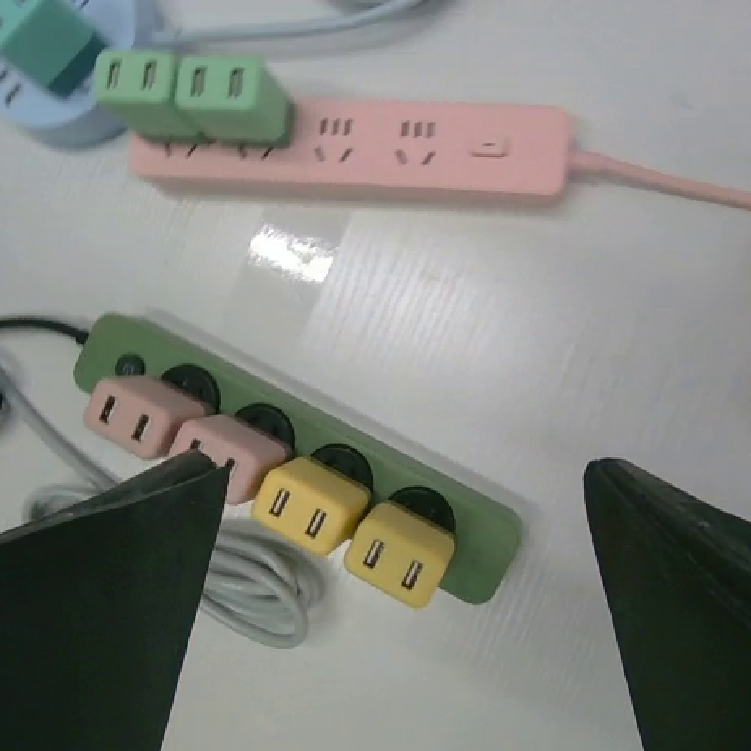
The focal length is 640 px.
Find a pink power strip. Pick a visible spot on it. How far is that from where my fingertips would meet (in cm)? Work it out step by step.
Where the fingertips would meet: at (401, 463), depth ≈ 14.9 cm
Pink power strip: at (354, 146), depth ≈ 31.8 cm
Forward = object depth - fingertip depth = 31.8 - 14.9 = 16.9 cm
Right of the fingertips ≈ -2.7 cm
Down from the fingertips ≈ -13.8 cm
Total distance = √(forward² + right² + down²) = √(16.9² + (-2.7)² + (-13.8)²) = 22.0 cm
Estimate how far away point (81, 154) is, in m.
0.370
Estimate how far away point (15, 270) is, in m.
0.375
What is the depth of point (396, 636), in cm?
33.6
